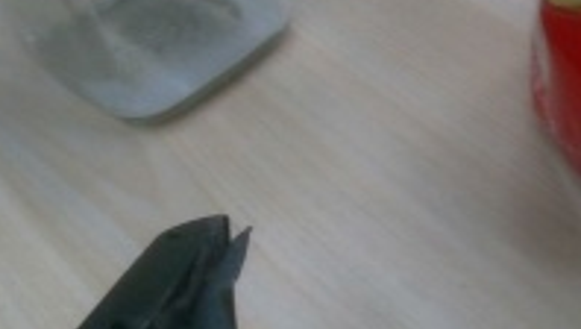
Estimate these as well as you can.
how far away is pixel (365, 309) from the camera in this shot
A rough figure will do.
6 inches

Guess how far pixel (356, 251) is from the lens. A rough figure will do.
7 inches

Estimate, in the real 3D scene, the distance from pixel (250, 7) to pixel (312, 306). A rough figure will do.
4 inches

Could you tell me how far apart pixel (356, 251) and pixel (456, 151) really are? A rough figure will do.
2 inches

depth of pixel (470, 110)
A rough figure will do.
8 inches

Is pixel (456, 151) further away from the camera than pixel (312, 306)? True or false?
True

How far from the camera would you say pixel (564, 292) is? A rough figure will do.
6 inches

